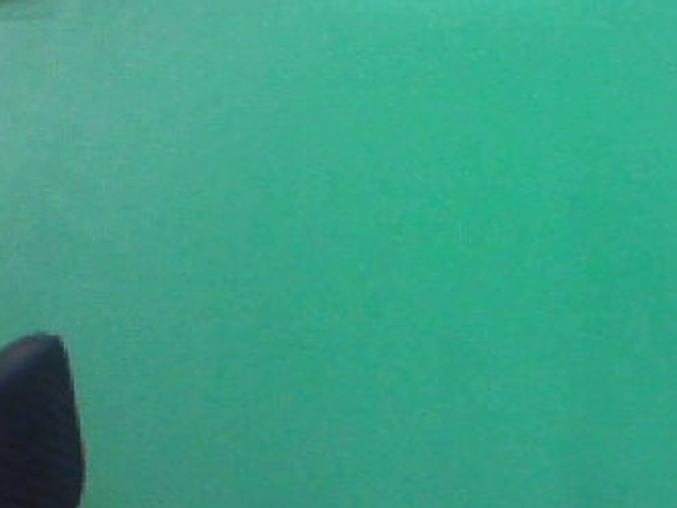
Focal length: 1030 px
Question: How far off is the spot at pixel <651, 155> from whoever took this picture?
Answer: 38 cm

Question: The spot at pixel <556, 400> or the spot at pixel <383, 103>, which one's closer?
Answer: The spot at pixel <556, 400>

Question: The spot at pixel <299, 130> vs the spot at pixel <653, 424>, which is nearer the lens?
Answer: The spot at pixel <653, 424>

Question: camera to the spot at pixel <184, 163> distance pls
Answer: 41 cm

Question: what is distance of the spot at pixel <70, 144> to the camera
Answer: 42 cm

